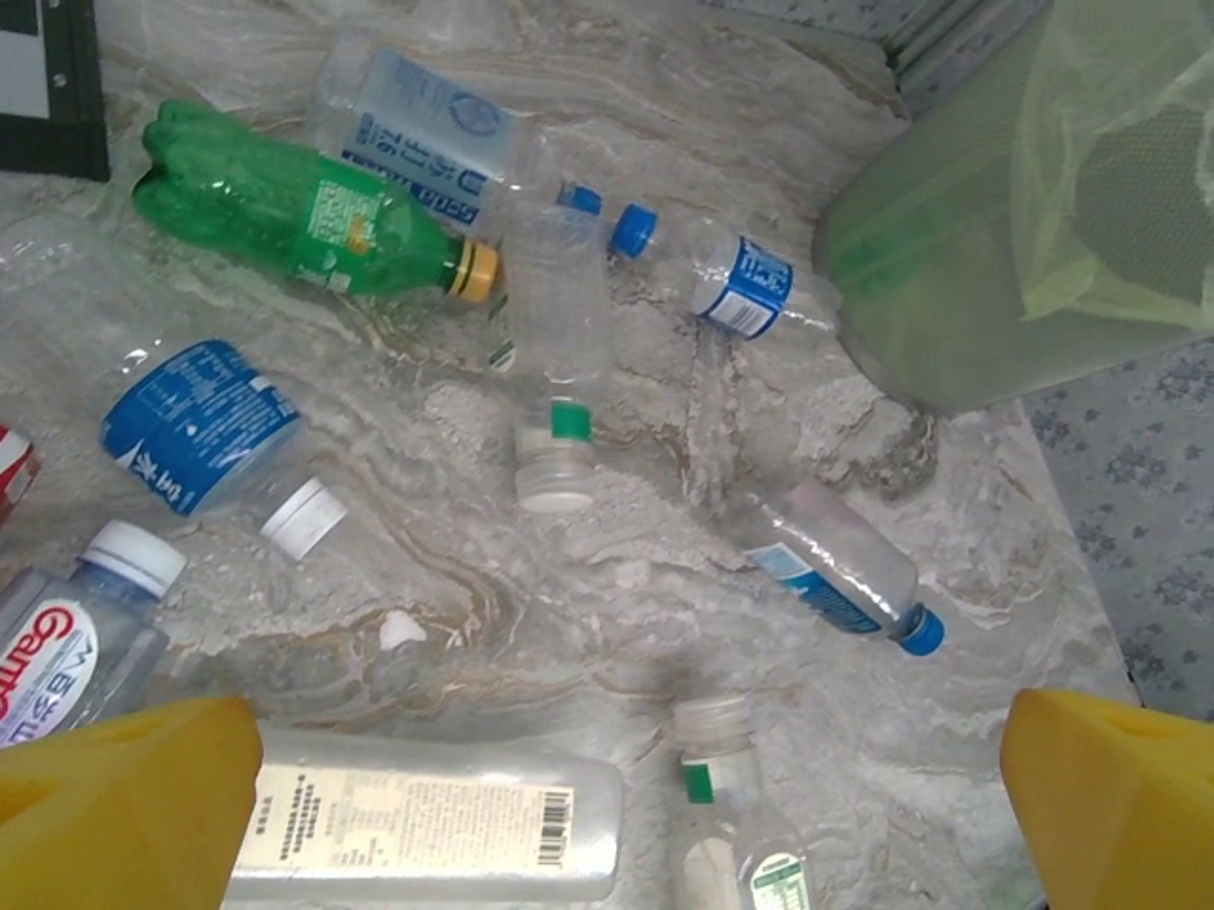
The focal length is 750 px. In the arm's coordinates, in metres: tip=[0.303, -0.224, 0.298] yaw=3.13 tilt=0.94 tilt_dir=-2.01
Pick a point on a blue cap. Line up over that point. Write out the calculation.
Blue cap: pixel (634, 232)
Spot straight below the gripper: (330, 746)
Error right in the picture ≈ 0.141 m
Error up in the picture ≈ 0.298 m
Picture right, in the arm's axes = (cos(yaw), sin(yaw)) = (cos(3.13), sin(3.13)) = (-1.000, 0.012)
Picture up, in the arm's axes = (-sin(yaw), cos(yaw)) = (-0.012, -1.000)
Move = error right × picture right + error up × picture up = 0.141 × (-1.000, 0.012) + 0.298 × (-0.012, -1.000) = (-0.145, -0.296) m
New position = tip + move = (0.303, -0.224) + (-0.145, -0.296) = (0.158, -0.520) m
Length of the move = √((-0.145)² + (-0.296)²) = 0.330 m
Lined up before the move (within 0.02 m)? 0.330 ≥ 0.02, so no
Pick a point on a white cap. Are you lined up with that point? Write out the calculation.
White cap: pixel (124, 548)
Spot straight below the gripper: (330, 746)
Error right in the picture ≈ -0.082 m
Error up in the picture ≈ 0.068 m
Picture right, in the arm's axes = (cos(yaw), sin(yaw)) = (cos(3.13), sin(3.13)) = (-1.000, 0.012)
Picture up, in the arm's axes = (-sin(yaw), cos(yaw)) = (-0.012, -1.000)
Move = error right × picture right + error up × picture up = -0.082 × (-1.000, 0.012) + 0.068 × (-0.012, -1.000) = (0.081, -0.069) m
New position = tip + move = (0.303, -0.224) + (0.081, -0.069) = (0.384, -0.293) m
Length of the move = √(0.081² + (-0.069)²) = 0.106 m
Lined up (within 0.02 m)? 0.106 ≥ 0.02, so no
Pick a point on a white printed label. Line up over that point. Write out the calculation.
White printed label: pixel (48, 662)
Spot straight below the gripper: (330, 746)
Error right in the picture ≈ -0.093 m
Error up in the picture ≈ 0.026 m
Picture right, in the arm's axes = (cos(yaw), sin(yaw)) = (cos(3.13), sin(3.13)) = (-1.000, 0.012)
Picture up, in the arm's axes = (-sin(yaw), cos(yaw)) = (-0.012, -1.000)
Move = error right × picture right + error up × picture up = -0.093 × (-1.000, 0.012) + 0.026 × (-0.012, -1.000) = (0.093, -0.027) m
New position = tip + move = (0.303, -0.224) + (0.093, -0.027) = (0.396, -0.251) m
Length of the move = √(0.093² + (-0.027)²) = 0.097 m
Lined up before the move (within 0.02 m)? 0.097 ≥ 0.02, so no
